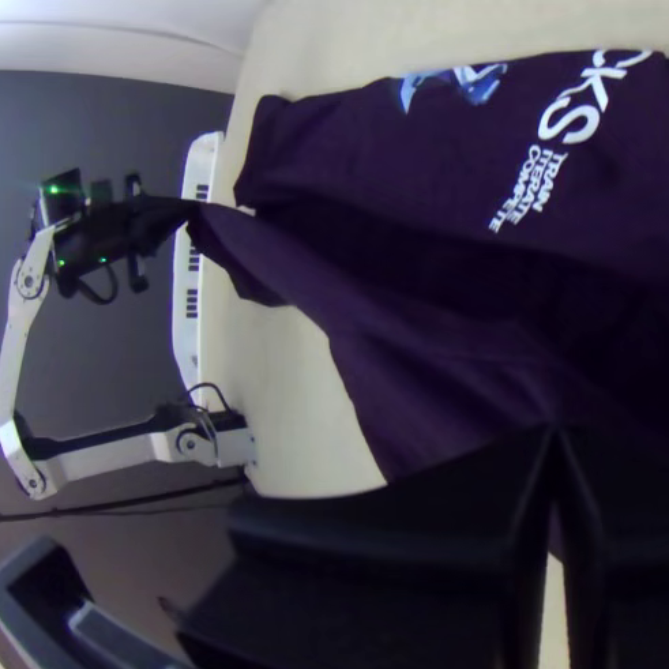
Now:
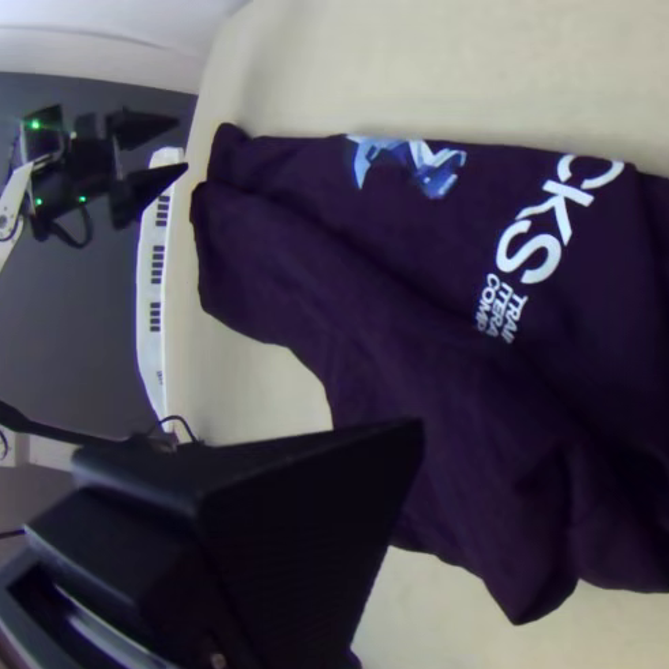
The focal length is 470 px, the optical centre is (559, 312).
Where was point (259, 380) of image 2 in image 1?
[295, 334]
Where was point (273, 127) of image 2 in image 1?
[314, 89]
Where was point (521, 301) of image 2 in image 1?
[560, 158]
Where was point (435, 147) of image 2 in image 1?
[478, 68]
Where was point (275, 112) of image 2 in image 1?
[315, 79]
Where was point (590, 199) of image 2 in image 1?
[624, 73]
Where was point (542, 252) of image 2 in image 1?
[582, 119]
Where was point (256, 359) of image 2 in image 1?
[293, 312]
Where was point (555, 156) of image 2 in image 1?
[589, 52]
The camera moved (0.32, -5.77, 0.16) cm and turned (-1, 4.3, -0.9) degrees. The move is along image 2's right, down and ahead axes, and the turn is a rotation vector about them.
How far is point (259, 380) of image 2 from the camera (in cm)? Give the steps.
Match in image 1: (295, 334)
Lens distortion: too large to triangulate
Depth by eye ≈ 39.7 cm
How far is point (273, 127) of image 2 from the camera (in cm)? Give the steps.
Match in image 1: (314, 89)
Lens distortion: too large to triangulate
Depth by eye ≈ 37.4 cm
